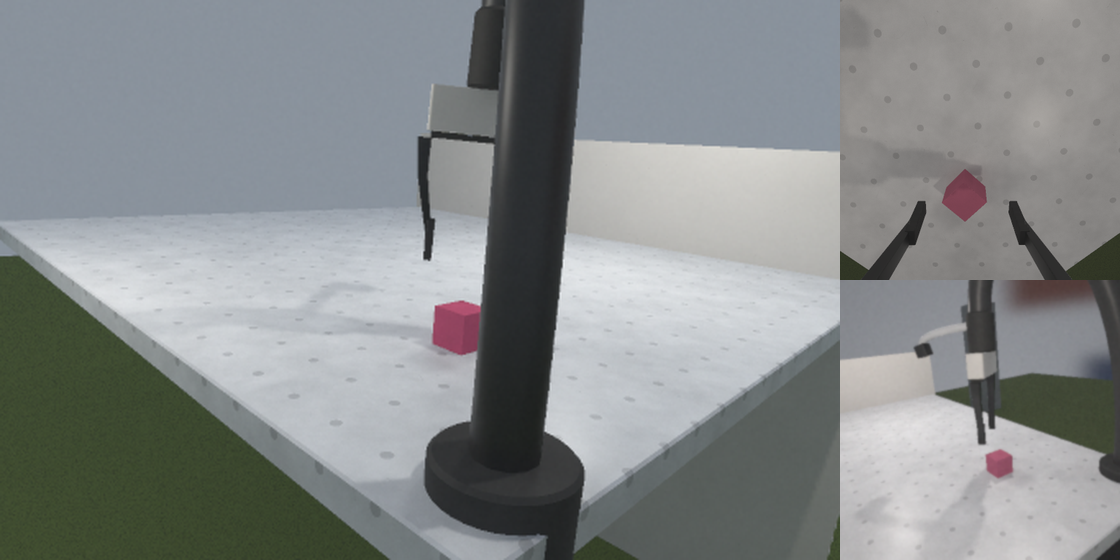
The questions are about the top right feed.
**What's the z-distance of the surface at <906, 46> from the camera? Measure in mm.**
Depth: 214mm.

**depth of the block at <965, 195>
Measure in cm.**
Approximately 22.4cm.

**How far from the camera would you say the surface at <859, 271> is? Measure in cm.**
Roughly 125.3cm.

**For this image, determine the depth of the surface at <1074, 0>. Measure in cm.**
Close to 20.8cm.

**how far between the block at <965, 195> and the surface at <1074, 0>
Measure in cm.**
It's about 25.0cm.

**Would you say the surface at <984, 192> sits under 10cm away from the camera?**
no

